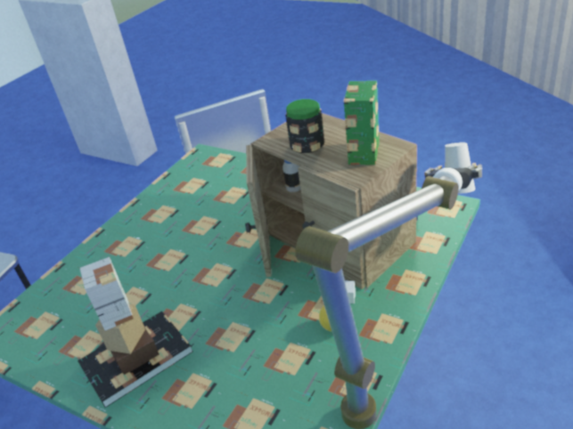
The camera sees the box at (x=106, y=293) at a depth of 119 centimetres.
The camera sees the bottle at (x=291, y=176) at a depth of 152 centimetres.
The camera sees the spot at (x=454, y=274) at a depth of 271 centimetres.
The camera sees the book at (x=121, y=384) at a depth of 129 centimetres.
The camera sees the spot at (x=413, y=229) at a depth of 152 centimetres.
